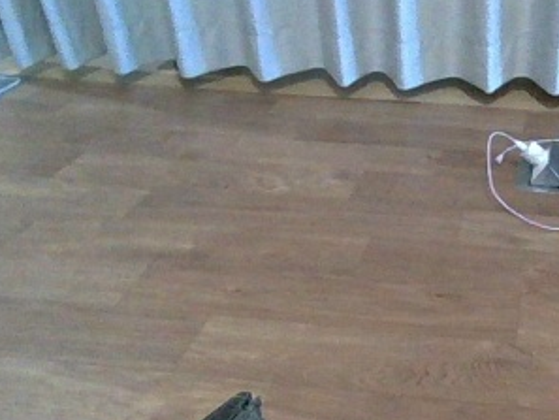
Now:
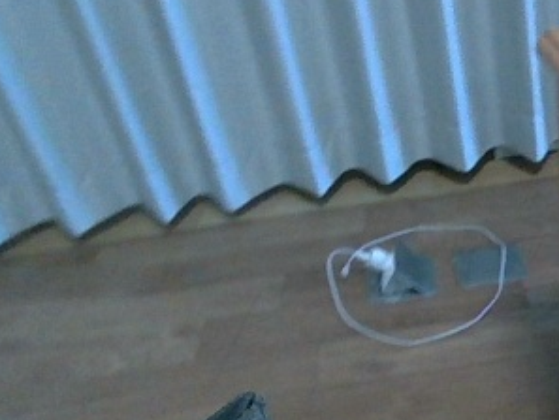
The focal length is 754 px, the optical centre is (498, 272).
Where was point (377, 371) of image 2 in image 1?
[514, 244]
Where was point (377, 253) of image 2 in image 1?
[534, 146]
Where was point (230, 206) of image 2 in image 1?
[403, 85]
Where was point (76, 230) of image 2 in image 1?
[263, 77]
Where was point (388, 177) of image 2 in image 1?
[556, 90]
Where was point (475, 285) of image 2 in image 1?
out of view
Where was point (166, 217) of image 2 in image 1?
[344, 82]
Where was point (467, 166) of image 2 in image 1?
out of view
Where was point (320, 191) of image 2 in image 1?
[489, 89]
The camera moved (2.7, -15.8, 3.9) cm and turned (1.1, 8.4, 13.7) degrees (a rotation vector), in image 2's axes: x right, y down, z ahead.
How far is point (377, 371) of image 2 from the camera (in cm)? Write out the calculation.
In image 1: (514, 244)
Lens distortion: small
Without the rotation = (514, 244) rotated by (-1.1, -8.4, -13.7) degrees = (399, 268)
Disparity in y = 268 - 371 = -103 px
Pixels from centre = 268 - 272 = -4 px
Depth = (focal length * move down - pixels from centre * move ahead) / disparity = (754 * (-15.8) - (-4) * 3.9) / (-103) = (-11913.2 - (-15.6)) / (-103) = -11897.6 / (-103) = 115.5 cm
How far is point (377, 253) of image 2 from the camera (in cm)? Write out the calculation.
In image 1: (534, 146)
Lens distortion: small
Without the rotation = (534, 146) rotated by (-1.1, -8.4, -13.7) degrees = (395, 168)
Disparity in y = 168 - 253 = -85 px
Pixels from centre = 168 - 272 = -104 px
Depth = (focal length * move down - pixels from centre * move ahead) / disparity = (754 * (-15.8) - (-104) * 3.9) / (-85) = (-11913.2 - (-405.6)) / (-85) = -11507.6 / (-85) = 135.4 cm
